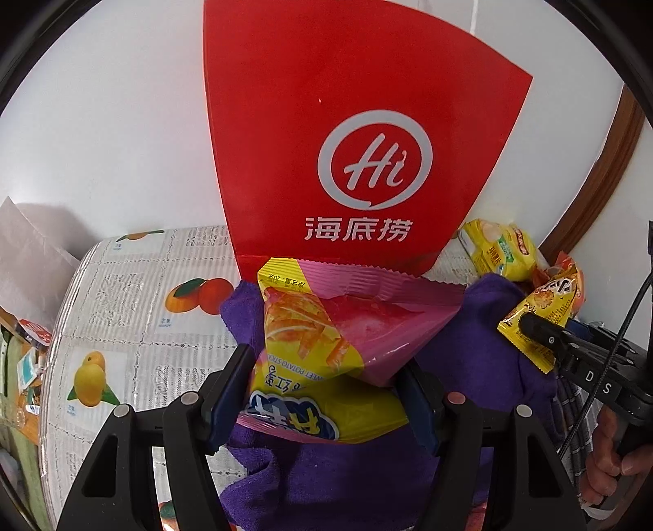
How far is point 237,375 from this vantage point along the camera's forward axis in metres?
0.086

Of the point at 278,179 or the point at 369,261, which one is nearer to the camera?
the point at 278,179

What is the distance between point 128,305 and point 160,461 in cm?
17.8

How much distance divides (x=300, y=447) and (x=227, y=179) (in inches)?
8.28

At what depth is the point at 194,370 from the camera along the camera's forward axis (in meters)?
0.204

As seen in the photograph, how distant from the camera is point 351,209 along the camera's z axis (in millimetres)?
189

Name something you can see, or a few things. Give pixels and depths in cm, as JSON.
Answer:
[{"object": "fruit-printed table cover", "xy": [134, 327], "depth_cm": 21.6}, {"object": "red paper bag", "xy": [347, 135], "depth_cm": 13.6}, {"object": "pink-and-yellow sweet potato stick bag", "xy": [326, 351], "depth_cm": 8.4}]

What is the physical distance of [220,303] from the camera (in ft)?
0.828

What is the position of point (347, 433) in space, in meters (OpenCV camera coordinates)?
(0.010, 0.057, 0.084)

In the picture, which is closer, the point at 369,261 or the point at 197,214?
the point at 369,261

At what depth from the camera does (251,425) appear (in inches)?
3.74

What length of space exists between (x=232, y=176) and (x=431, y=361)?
243 millimetres

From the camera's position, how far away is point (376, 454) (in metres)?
0.173

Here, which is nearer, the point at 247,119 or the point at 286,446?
the point at 247,119

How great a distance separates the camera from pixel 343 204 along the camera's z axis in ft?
0.604

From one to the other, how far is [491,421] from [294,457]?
161 mm

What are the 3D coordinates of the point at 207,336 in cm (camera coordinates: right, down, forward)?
(-11.3, 5.2, 22.7)

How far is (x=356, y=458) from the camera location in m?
0.170
